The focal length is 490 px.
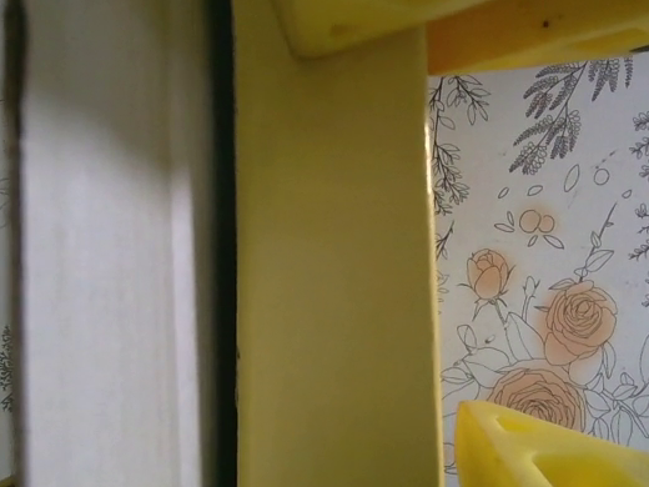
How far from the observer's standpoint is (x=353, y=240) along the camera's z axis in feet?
0.197

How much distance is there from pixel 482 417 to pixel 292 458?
0.118 ft

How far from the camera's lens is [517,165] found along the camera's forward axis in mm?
186

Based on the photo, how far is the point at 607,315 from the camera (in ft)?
0.597

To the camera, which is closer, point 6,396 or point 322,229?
point 322,229

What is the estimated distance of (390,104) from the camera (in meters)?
0.061

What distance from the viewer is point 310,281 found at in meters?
0.060

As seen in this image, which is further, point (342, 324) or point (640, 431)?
point (640, 431)

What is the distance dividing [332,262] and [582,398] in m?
0.166

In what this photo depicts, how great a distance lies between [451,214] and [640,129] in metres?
0.080

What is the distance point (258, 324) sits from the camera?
6.1cm

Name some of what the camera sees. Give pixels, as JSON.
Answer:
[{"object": "whitish panel", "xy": [109, 276]}]

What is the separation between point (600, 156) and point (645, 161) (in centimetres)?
1.7

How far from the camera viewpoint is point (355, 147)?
0.200ft

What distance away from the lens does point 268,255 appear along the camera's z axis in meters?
0.061

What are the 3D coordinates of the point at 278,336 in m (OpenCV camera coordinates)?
(-0.006, 0.012, 0.061)

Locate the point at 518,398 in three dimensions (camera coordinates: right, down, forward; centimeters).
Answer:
(7.5, 6.0, 18.4)
